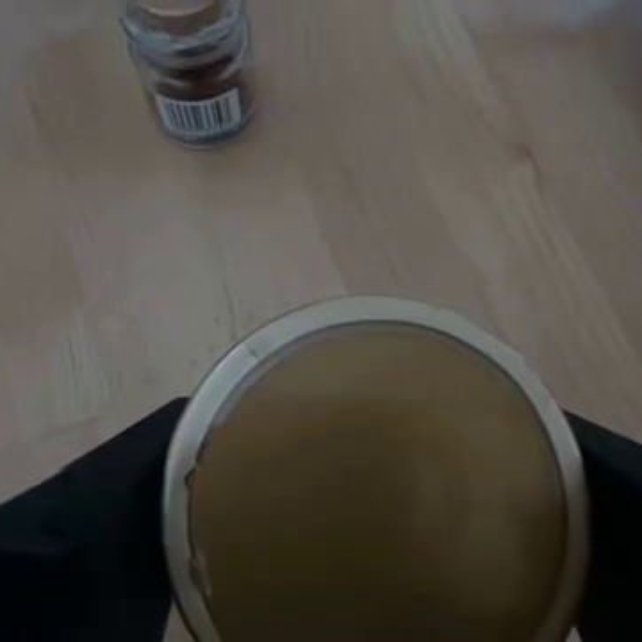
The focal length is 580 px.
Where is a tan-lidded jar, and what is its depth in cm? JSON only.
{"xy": [188, 34], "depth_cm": 16.8}
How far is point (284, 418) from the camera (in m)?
0.081
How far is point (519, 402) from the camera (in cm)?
8.1
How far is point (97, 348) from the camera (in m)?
0.195
